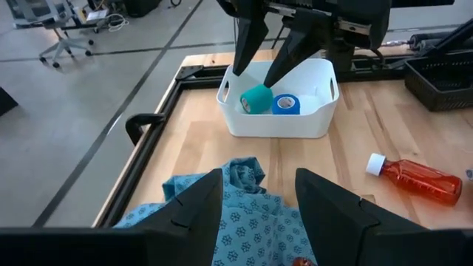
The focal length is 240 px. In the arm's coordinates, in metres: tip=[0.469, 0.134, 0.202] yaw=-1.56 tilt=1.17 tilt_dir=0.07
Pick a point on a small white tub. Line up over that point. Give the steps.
Small white tub: pixel (277, 126)
Spot straight below the gripper: below the image
Error right in the image ≈ 0.028 m
Error up in the image ≈ 0.235 m
Image right, in the arm's axes = (cos(yaw), sin(yaw)) = (cos(-1.56), sin(-1.56)) = (0.011, -1.000)
Image up, in the arm's axes = (-sin(yaw), cos(yaw)) = (1.000, 0.011)
Move = error right × image right + error up × image up = 0.028 × (0.011, -1.000) + 0.235 × (1.000, 0.011) = (0.235, -0.025) m
New position = tip + move = (0.469, 0.134) + (0.235, -0.025) = (0.704, 0.109) m
Distance to move = √(0.235² + (-0.025)²) = 0.236 m
Already lined up (within 0.02 m)? 0.236 ≥ 0.02, so no
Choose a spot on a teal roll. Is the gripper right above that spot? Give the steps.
Teal roll: pixel (256, 99)
Spot straight below the gripper: below the image
Error right in the image ≈ -0.004 m
Error up in the image ≈ 0.301 m
Image right, in the arm's axes = (cos(yaw), sin(yaw)) = (cos(-1.56), sin(-1.56)) = (0.011, -1.000)
Image up, in the arm's axes = (-sin(yaw), cos(yaw)) = (1.000, 0.011)
Move = error right × image right + error up × image up = -0.004 × (0.011, -1.000) + 0.301 × (1.000, 0.011) = (0.301, 0.007) m
New position = tip + move = (0.469, 0.134) + (0.301, 0.007) = (0.770, 0.141) m
Distance to move = √(0.301² + 0.007²) = 0.301 m
Lined up (within 0.02 m)? 0.301 ≥ 0.02, so no
